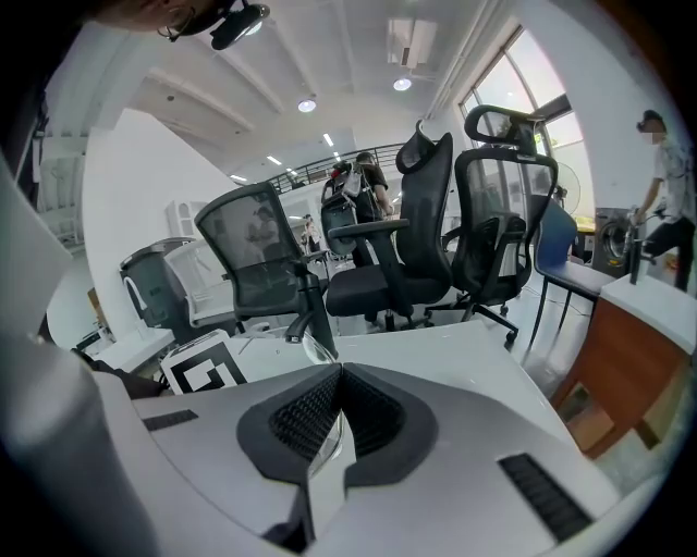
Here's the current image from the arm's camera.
The estimated depth of the spot at pixel (438, 257) from the camera is 24.0 in.
Taking depth into account, the spot at pixel (438, 257) and the spot at pixel (338, 145) are 249.5 in apart.
Of the spot at pixel (227, 238) and the spot at pixel (354, 370), the more distant from the viewpoint is the spot at pixel (227, 238).
How much farther the spot at pixel (346, 133) is than the spot at pixel (391, 397) from the camera: 174.6 in.
The distance from the camera to the spot at pixel (433, 243) is 24.0 in.
The estimated depth of the spot at pixel (338, 145) from the camera is 188.2 in.
